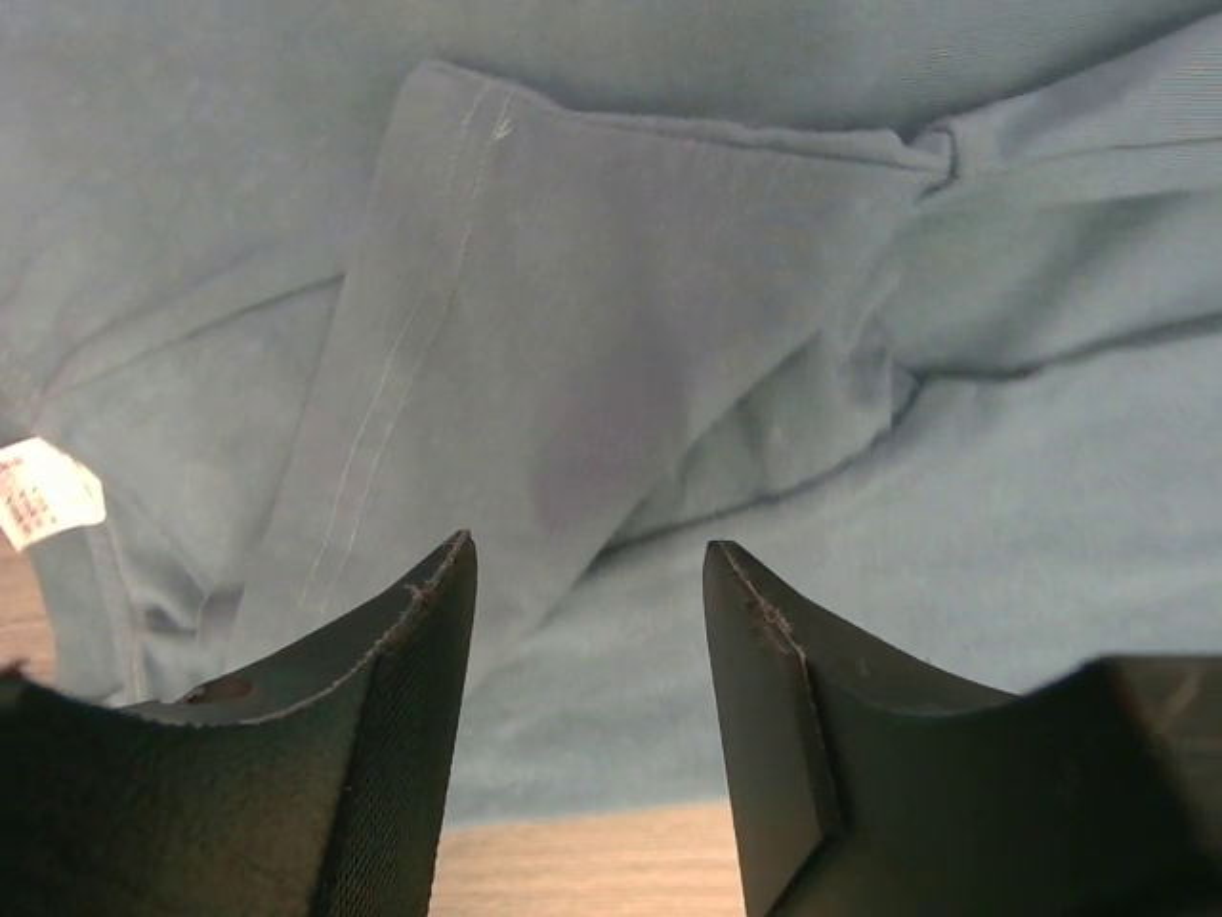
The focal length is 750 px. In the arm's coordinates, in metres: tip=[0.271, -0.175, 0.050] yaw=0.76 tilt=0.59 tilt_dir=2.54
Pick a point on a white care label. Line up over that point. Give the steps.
White care label: at (48, 491)
Spot straight below the gripper: (617, 493)
Offset right in the picture: about -0.155 m
Offset up in the picture: about -0.007 m
Picture right, in the arm's axes = (cos(yaw), sin(yaw)) = (cos(0.76), sin(0.76)) = (0.725, 0.689)
Picture up, in the arm's axes = (-sin(yaw), cos(yaw)) = (-0.689, 0.725)
Move = offset right * picture right + offset up * picture up = -0.155 * (0.725, 0.689) + (-0.007) * (-0.689, 0.725) = (-0.108, -0.112) m
Target = tip + move = (0.271, -0.175) + (-0.108, -0.112) = (0.163, -0.287) m
Length of the move = sqrt((-0.108)^2 + (-0.112)^2) = 0.156 m
Already lined up (within 0.02 m)? 0.156 >= 0.02, so no
